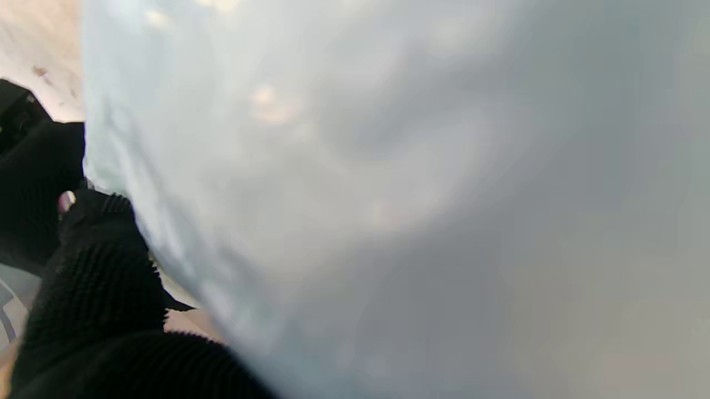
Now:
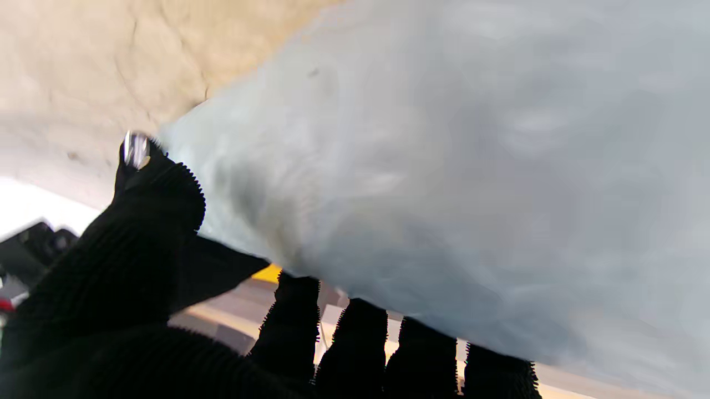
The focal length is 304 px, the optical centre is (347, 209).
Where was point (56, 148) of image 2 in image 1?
[24, 55]
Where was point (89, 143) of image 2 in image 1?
[57, 60]
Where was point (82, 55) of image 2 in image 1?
out of view
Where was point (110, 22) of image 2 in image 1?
out of view
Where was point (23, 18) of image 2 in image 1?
out of view
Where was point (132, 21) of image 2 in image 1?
out of view
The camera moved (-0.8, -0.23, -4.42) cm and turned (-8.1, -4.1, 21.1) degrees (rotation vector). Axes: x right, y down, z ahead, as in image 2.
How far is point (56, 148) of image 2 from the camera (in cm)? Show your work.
Same point in image 1: (24, 55)
Lens distortion: too large to triangulate
Estimated depth ≈ 36.3 cm
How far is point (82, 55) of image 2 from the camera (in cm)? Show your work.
Same point in image 1: out of view, so can't triangulate
Estimated depth ≈ 18.0 cm
